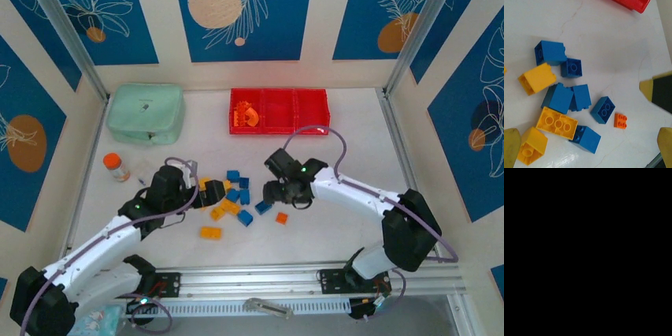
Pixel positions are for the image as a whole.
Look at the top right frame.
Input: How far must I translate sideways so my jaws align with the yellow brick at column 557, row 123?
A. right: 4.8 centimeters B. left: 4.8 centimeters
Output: B
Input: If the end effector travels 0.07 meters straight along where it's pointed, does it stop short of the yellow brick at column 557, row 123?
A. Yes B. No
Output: A
